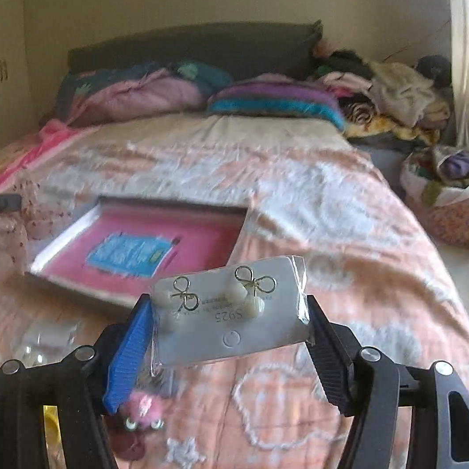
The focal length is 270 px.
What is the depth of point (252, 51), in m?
1.694
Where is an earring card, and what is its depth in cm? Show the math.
Pixel: (229, 313)
Opposite edges: (218, 268), (235, 357)
Size in pixels = sqrt((235 - 218)**2 + (357 - 268)**2) = 91 px
Actual size ~ 3.9 cm
Depth = focal length * actual size / size in pixels = 270 * 3.9 / 91 = 11.6 cm
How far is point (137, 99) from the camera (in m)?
1.247
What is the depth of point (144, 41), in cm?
175.4
